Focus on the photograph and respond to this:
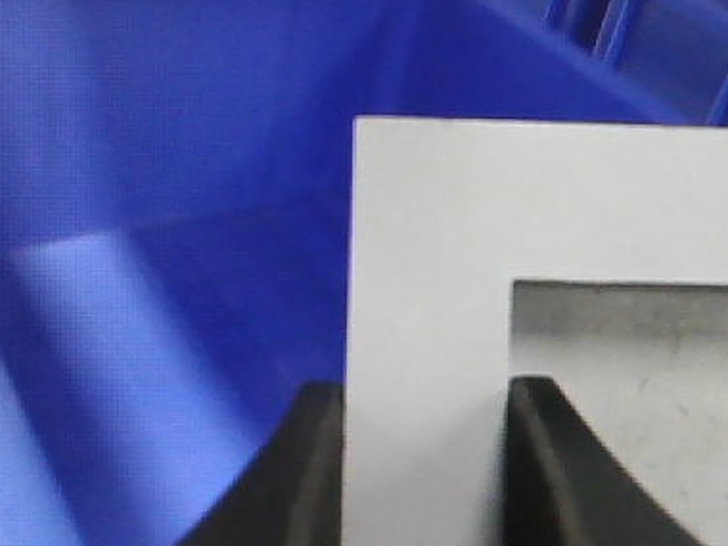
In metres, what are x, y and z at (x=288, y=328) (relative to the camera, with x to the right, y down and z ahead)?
(-0.042, 0.031, 0.528)

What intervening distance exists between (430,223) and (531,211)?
0.01 meters

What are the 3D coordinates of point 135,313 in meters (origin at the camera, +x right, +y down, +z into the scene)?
(-0.122, 0.021, 0.515)

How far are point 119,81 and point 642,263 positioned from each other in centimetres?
43.3

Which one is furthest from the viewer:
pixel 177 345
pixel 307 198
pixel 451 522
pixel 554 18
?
pixel 554 18

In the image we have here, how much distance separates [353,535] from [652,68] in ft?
2.03

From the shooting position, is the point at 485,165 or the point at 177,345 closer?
the point at 485,165

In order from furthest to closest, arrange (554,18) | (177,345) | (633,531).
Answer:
(554,18)
(177,345)
(633,531)

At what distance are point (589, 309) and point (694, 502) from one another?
2.8 centimetres

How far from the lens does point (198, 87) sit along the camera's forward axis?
1.739 feet

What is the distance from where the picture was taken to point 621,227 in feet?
0.37

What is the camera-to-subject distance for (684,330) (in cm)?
12.3

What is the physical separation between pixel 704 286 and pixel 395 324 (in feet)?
0.13

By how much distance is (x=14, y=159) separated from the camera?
1.636ft

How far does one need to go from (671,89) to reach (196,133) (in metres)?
0.34

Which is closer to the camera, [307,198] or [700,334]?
[700,334]

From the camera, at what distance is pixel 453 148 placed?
11.5 cm

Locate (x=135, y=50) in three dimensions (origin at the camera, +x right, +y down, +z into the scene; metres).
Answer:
(-0.120, -0.117, 0.495)

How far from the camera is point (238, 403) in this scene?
0.48 m

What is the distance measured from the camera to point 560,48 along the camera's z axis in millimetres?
500

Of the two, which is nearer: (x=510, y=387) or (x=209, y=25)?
(x=510, y=387)

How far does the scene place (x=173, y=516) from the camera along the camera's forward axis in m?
0.42

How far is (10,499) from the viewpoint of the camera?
0.22m
